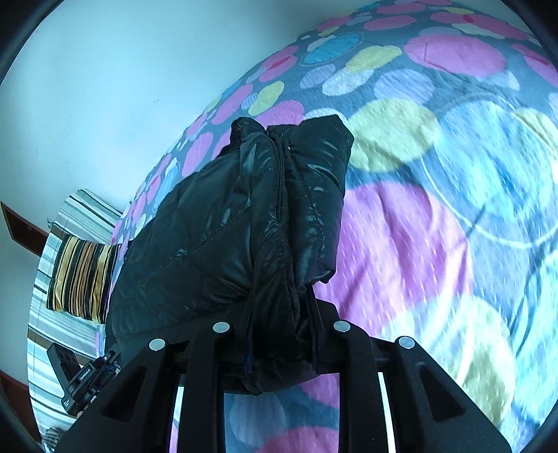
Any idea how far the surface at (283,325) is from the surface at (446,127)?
19.3 cm
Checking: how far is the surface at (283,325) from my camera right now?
9.2 cm
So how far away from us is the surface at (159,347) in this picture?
6.1 cm
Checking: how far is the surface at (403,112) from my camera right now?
16.1 cm
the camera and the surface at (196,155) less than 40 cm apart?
Nope
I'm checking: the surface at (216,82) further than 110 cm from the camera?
Nope
